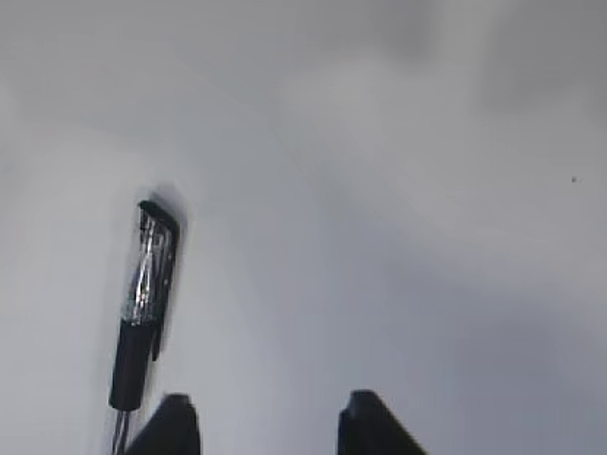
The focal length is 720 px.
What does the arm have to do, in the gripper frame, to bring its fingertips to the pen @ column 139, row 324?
left 1.4 inches, down 1.3 inches, forward 3.7 inches

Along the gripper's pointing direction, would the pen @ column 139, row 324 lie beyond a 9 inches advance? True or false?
false

